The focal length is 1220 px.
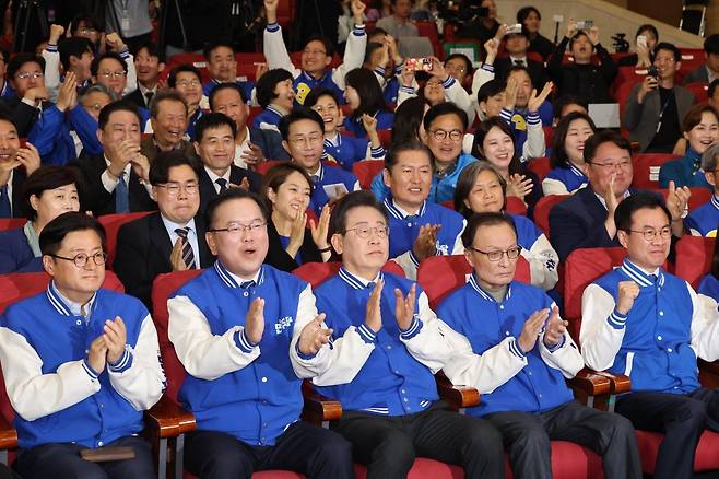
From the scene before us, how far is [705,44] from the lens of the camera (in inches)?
335

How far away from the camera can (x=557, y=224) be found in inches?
193

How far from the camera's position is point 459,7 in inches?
410

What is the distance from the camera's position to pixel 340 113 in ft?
20.6

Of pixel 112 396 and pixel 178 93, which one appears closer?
pixel 112 396

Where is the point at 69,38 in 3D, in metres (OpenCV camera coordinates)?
(-1.73, -1.20, 7.29)

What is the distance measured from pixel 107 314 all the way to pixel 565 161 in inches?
111

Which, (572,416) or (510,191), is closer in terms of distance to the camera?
(572,416)

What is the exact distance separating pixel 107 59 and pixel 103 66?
0.16 feet

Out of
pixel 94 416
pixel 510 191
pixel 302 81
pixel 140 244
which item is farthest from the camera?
pixel 302 81

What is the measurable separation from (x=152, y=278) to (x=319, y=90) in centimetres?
230

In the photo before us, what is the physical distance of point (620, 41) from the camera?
10.2 meters

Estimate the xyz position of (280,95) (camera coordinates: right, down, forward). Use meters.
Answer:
(-0.43, -0.79, 6.68)

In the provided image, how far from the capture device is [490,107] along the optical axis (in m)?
6.70

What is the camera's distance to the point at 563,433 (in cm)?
377

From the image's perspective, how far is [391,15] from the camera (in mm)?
9531

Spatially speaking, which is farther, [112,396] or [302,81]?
[302,81]

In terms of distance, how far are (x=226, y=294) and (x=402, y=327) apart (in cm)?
54

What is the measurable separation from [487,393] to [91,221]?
1335mm

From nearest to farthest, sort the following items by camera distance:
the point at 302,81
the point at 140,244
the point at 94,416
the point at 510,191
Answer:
the point at 94,416
the point at 140,244
the point at 510,191
the point at 302,81

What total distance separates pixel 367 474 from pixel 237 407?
42 centimetres

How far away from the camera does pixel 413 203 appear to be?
478 centimetres

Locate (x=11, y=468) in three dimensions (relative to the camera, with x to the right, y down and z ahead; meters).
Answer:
(-0.94, 0.62, 3.30)
